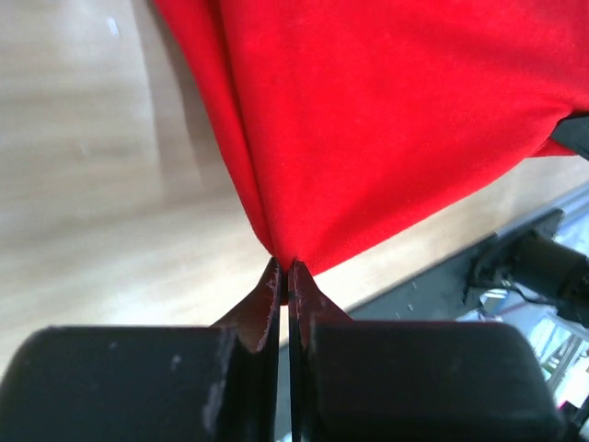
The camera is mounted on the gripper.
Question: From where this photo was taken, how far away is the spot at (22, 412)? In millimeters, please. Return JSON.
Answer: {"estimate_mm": 29}

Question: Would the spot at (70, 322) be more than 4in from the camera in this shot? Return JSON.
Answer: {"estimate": true}

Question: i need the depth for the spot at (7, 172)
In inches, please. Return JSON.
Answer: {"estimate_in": 4.8}

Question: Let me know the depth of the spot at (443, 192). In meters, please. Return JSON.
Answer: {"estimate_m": 0.202}

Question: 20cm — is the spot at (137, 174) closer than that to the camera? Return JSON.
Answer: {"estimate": true}

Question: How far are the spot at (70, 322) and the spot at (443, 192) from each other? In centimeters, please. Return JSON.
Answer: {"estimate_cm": 19.6}

